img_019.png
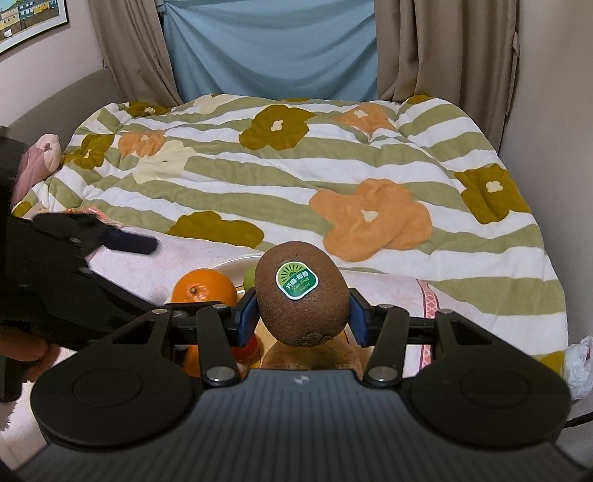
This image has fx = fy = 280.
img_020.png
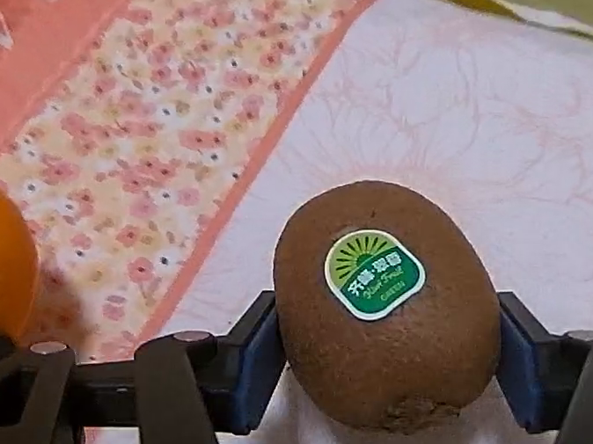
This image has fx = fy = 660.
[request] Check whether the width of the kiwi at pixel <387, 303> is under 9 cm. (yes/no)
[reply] yes
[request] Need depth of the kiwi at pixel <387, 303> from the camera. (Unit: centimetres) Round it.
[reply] 12
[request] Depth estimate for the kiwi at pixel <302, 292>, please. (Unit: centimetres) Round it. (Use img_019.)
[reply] 12
